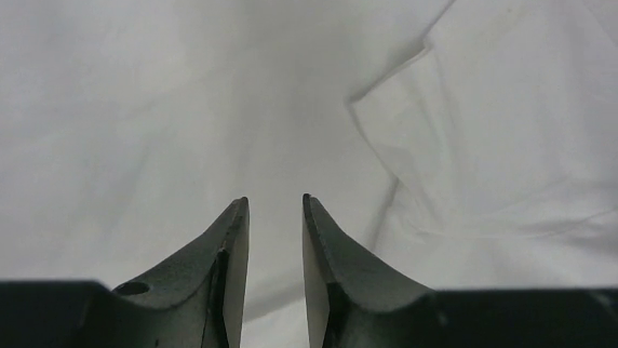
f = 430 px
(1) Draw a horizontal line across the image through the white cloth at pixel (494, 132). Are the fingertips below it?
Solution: Yes
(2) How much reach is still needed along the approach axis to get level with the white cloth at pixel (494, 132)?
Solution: About 10.7 cm
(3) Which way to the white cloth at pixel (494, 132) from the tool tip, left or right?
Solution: Right
